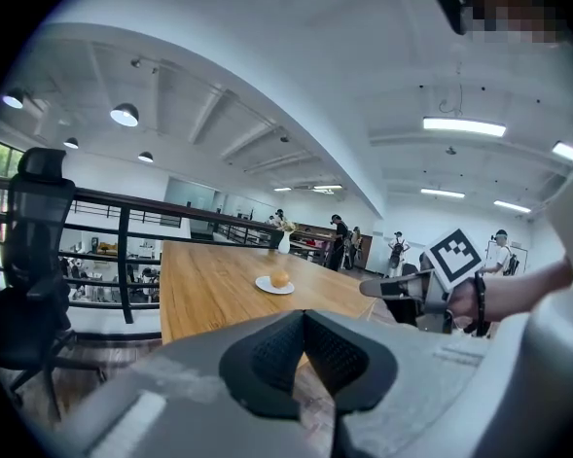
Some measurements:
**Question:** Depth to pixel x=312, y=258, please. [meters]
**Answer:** Approximately 3.011 meters.

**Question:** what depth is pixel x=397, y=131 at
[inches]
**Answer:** It's 91.4 inches away.

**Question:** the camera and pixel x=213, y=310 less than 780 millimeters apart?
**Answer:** Yes.

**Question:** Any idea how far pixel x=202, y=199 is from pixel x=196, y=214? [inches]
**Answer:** About 230.4 inches apart.

